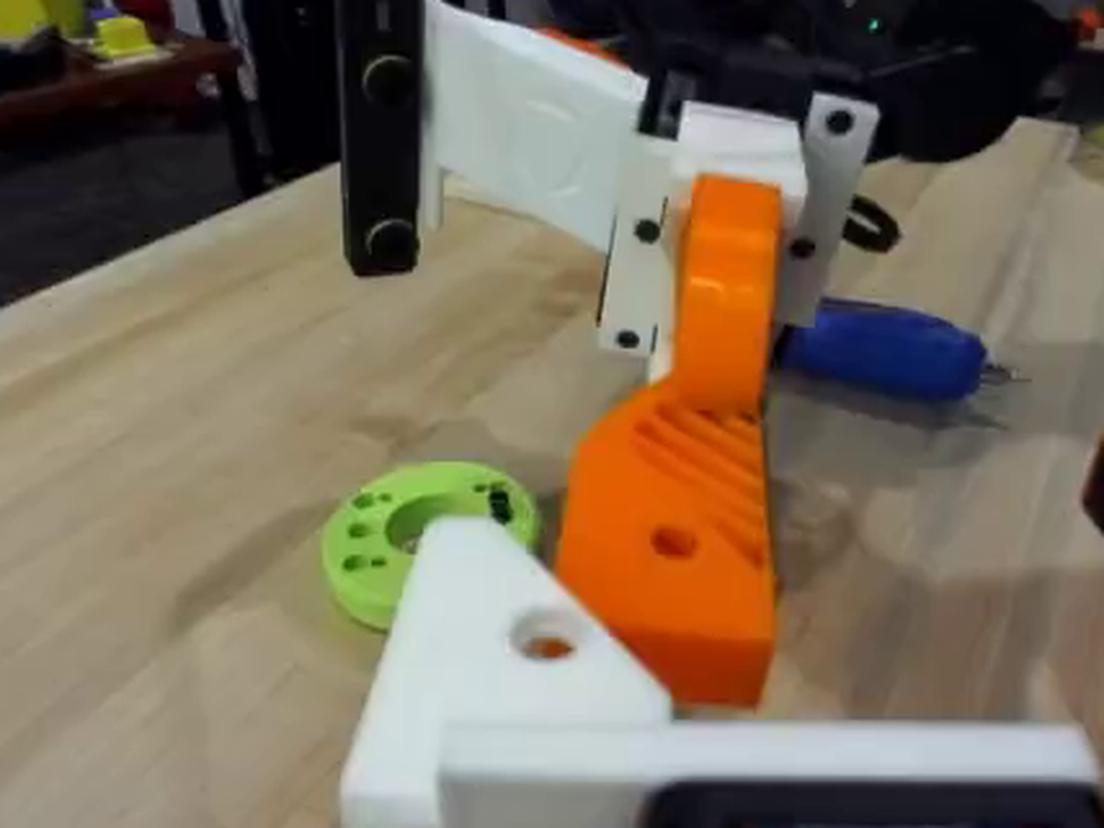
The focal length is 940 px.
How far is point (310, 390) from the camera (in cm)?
50.8
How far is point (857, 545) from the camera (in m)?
0.413
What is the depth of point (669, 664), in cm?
15.3
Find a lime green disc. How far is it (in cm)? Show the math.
Pixel: (432, 491)
Endpoints: (330, 582), (510, 481)
Size in pixels = sqrt((510 - 330)^2 + (582 - 481)^2) = 206 px
True size ≈ 8.5 cm
Distance from the camera = focal length * true size / size in pixels = 940 * 8.5 / 206 = 38.8 cm
